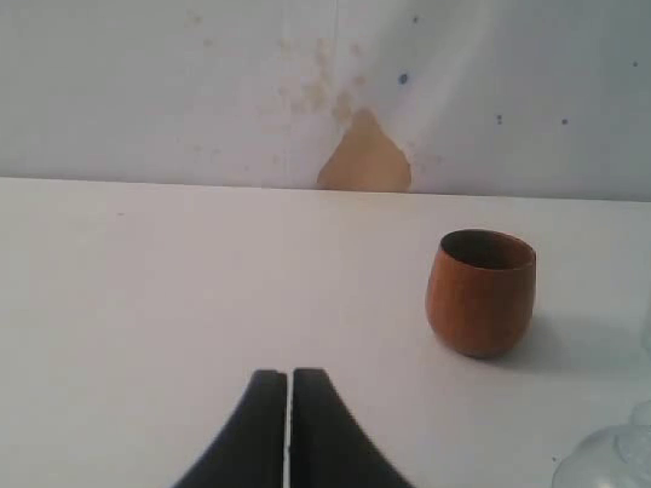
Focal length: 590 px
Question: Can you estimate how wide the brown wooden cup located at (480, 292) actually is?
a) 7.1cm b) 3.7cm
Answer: a

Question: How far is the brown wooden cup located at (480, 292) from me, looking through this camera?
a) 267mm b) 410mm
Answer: b

